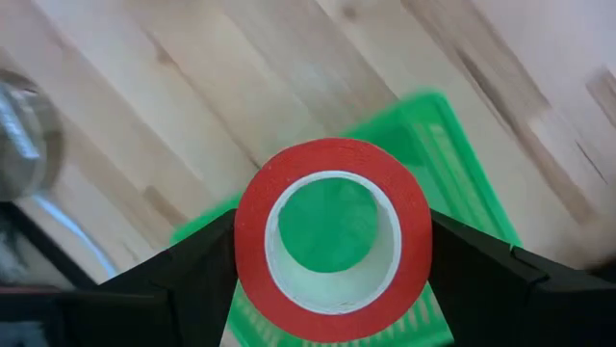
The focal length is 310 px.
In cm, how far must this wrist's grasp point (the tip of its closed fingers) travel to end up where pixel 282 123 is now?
10.6

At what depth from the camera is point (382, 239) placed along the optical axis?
0.334 ft

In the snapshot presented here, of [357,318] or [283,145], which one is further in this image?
[283,145]

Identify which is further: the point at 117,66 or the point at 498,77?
the point at 117,66

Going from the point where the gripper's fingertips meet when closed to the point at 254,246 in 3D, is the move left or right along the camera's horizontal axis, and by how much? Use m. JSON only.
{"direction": "left", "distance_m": 0.025}

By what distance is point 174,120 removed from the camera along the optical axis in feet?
0.697

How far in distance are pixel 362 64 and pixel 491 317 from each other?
0.148 meters

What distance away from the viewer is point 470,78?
0.174 meters

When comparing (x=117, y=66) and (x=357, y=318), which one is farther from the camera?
(x=117, y=66)

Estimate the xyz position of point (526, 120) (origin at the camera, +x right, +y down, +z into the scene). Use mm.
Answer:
(123, -29, 175)

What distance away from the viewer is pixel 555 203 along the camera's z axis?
0.602ft

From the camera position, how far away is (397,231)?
0.292 ft

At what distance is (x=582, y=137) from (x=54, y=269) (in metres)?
0.398

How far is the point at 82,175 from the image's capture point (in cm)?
23.8

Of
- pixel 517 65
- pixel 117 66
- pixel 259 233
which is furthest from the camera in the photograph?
pixel 117 66

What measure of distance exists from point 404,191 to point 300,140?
4.68 inches

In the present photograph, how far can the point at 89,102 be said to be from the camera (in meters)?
0.221

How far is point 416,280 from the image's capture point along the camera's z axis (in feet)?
0.294

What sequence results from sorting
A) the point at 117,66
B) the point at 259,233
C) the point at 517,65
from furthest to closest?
the point at 117,66, the point at 517,65, the point at 259,233

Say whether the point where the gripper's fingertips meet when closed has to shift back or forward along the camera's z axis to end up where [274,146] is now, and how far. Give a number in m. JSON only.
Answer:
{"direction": "forward", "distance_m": 0.096}

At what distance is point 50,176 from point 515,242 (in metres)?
0.324

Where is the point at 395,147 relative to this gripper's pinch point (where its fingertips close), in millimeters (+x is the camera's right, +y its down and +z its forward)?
(43, -33, 82)

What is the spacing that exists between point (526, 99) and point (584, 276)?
0.464 feet

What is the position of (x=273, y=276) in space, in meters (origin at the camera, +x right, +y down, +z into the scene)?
(-0.009, 0.029, 0.089)

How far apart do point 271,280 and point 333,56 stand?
0.139 m

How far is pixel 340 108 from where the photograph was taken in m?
0.191

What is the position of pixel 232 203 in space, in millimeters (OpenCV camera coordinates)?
(-52, 22, 221)
